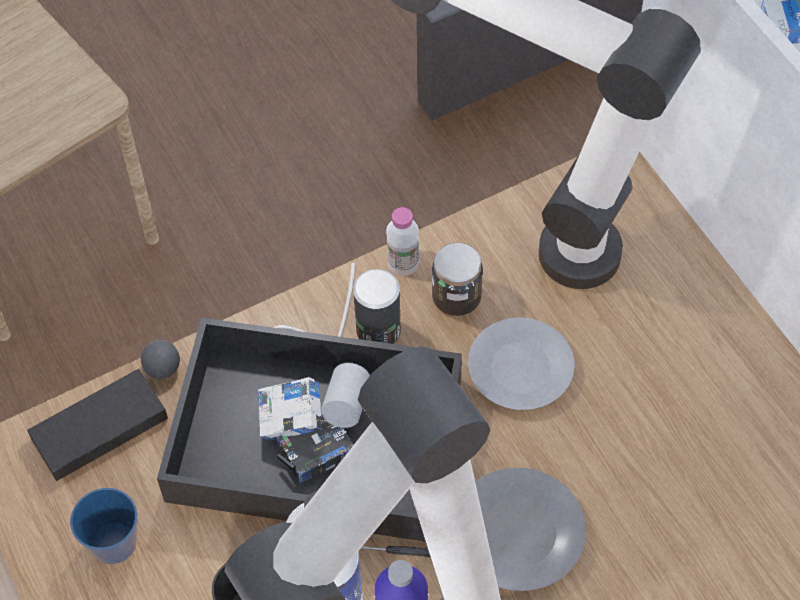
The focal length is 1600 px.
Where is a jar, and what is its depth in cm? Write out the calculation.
Location: (457, 279)
Edges: (457, 243), (457, 315)
Size in the image = 315 - 243 = 72 px
Actual size ≈ 11.0 cm
Distance from the camera = focal length * actual size / size in the image = 1600 * 11.0 / 72 = 244.4 cm
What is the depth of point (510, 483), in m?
2.23
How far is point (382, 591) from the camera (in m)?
2.00
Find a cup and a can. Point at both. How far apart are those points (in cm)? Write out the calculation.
Cup: at (106, 524), depth ≈ 221.5 cm
Can: at (377, 306), depth ≈ 226.0 cm
Difference across the image ≈ 48.0 cm
Depth difference = 226.0 - 221.5 = 4.5 cm
Straight-line distance = sqrt(difference across the image^2 + depth difference^2) = sqrt(48.0^2 + 4.5^2) = 48.2 cm
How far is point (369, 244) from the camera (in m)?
3.48
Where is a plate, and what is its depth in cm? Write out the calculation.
Location: (530, 527)
Edges: (522, 468), (548, 584)
Size in the image = sqrt((548 - 522)^2 + (584 - 468)^2) = 119 px
Actual size ≈ 17.2 cm
Distance from the camera = focal length * actual size / size in the image = 1600 * 17.2 / 119 = 231.3 cm
